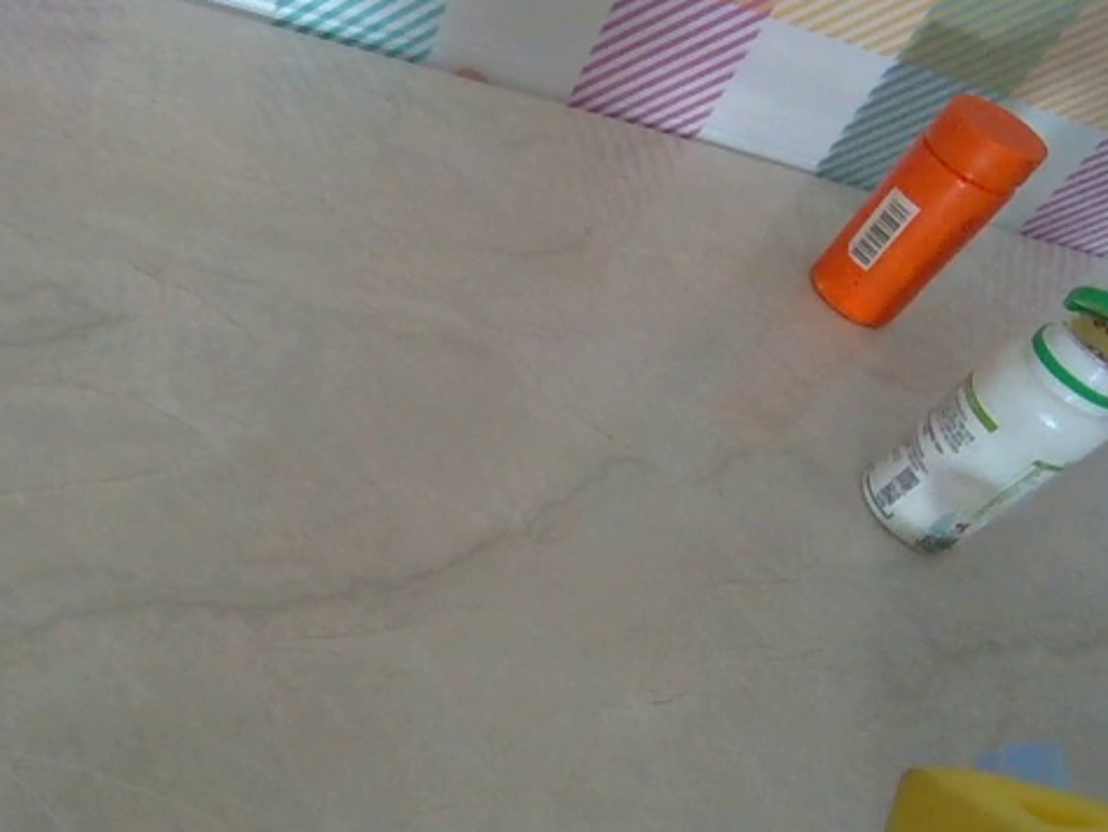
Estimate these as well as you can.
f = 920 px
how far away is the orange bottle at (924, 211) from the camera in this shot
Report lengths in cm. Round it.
44 cm.
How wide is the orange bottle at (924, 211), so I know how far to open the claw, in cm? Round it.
5 cm.
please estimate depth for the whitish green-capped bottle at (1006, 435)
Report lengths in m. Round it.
0.34 m.
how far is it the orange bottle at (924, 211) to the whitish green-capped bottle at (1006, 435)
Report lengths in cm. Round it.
15 cm.
